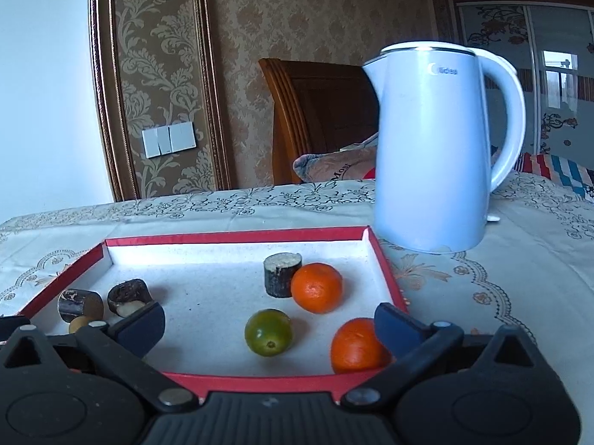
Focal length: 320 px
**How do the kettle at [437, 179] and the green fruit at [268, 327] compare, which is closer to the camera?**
green fruit

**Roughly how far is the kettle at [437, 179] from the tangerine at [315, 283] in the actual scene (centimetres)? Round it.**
18

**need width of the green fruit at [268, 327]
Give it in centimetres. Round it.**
3

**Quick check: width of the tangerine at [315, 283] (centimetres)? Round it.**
4

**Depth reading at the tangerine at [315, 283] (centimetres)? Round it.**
24

